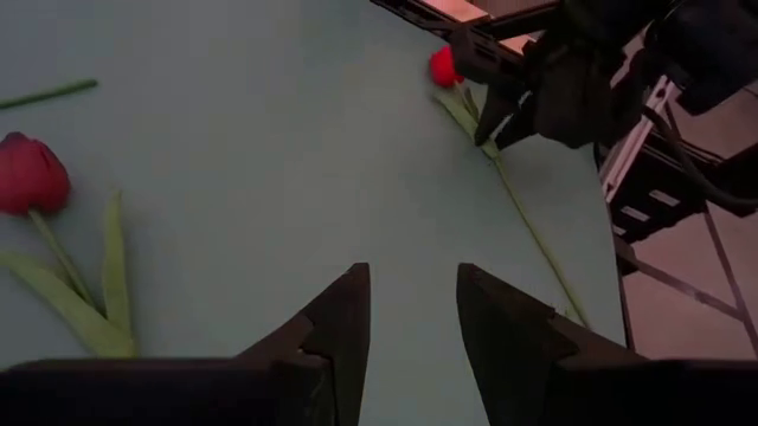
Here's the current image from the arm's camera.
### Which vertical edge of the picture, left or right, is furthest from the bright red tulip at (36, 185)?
Right.

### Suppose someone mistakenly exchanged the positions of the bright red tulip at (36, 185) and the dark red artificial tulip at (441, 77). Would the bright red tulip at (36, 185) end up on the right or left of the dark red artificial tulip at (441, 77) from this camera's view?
Right.

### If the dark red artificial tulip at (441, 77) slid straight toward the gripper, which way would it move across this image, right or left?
Left.

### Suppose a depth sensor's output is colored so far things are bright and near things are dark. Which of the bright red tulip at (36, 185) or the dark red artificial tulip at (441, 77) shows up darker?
The bright red tulip.

